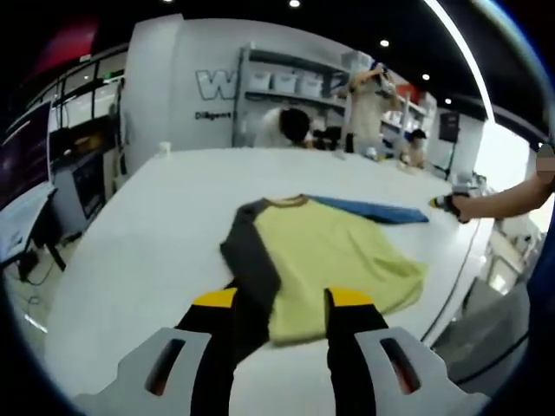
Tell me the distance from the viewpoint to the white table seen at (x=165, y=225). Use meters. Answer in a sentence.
That's 0.348 m.

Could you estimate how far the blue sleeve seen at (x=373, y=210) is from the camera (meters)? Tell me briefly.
Roughly 0.507 m.

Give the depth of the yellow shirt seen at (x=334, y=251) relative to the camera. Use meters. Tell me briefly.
Looks like 0.342 m.

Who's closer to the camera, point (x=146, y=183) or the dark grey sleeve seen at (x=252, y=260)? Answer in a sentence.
The dark grey sleeve seen at (x=252, y=260) is closer to the camera.

